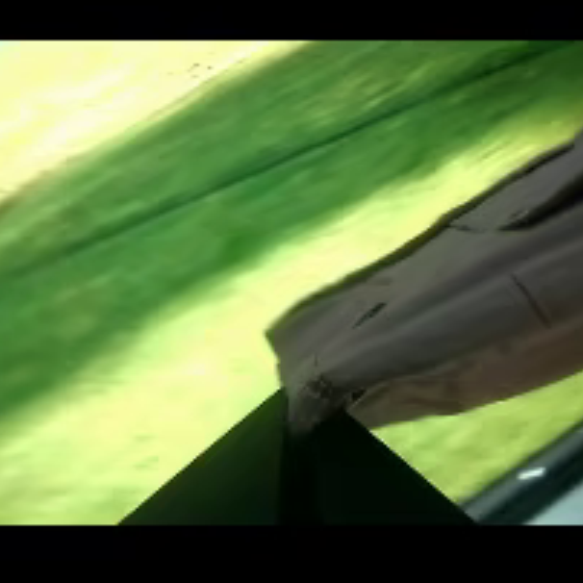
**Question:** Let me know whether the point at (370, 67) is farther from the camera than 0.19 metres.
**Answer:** Yes.

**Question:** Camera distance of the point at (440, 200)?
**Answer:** Approximately 42.1 centimetres.

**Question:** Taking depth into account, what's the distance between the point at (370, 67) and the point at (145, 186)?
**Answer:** Close to 15.0 centimetres.

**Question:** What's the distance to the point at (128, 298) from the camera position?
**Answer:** That's 40.7 centimetres.

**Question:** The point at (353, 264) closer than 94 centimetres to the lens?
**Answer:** Yes.

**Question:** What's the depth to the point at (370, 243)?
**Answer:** Roughly 41.8 centimetres.

